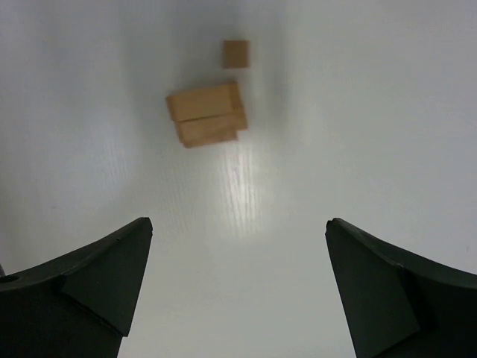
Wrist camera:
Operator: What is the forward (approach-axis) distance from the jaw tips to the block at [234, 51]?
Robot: 19.2 centimetres.
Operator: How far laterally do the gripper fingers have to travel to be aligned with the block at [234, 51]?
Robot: Left: 0.4 centimetres.
